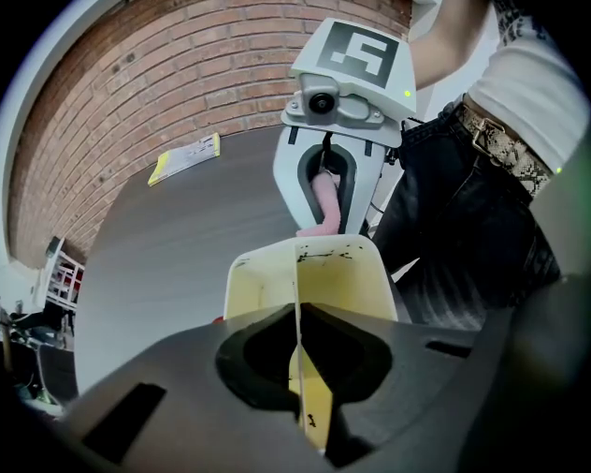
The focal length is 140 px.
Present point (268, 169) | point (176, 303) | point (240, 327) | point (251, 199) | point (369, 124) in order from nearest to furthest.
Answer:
point (240, 327)
point (369, 124)
point (176, 303)
point (251, 199)
point (268, 169)

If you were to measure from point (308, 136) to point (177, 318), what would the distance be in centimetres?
28.2

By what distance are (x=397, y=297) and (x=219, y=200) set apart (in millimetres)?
357

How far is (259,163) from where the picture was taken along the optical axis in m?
0.33

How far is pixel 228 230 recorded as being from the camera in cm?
22.9

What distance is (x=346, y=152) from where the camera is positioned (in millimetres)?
103

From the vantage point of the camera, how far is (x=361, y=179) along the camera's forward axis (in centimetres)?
10.6

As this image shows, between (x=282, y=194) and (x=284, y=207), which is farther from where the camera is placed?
(x=284, y=207)

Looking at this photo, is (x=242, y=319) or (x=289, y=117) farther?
(x=289, y=117)

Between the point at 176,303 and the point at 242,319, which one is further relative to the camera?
the point at 176,303

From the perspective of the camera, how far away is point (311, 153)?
106 millimetres

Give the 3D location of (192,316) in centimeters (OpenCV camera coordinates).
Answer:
(-14.6, 11.3, 15.9)

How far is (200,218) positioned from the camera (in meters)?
0.25

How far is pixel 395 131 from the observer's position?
3.57 inches

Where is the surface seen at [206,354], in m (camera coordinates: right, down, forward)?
(-0.033, 0.044, 0.039)

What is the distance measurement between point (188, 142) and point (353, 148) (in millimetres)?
679

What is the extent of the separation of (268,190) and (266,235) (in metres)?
0.11

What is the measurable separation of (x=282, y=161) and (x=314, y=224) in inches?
2.33

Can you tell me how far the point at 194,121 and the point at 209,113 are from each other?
68mm

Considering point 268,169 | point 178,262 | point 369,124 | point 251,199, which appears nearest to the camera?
point 369,124

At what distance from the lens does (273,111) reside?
44.3 cm

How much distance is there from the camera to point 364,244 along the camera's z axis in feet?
0.35

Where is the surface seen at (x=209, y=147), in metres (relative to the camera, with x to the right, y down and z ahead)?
(-0.296, -0.306, 0.395)
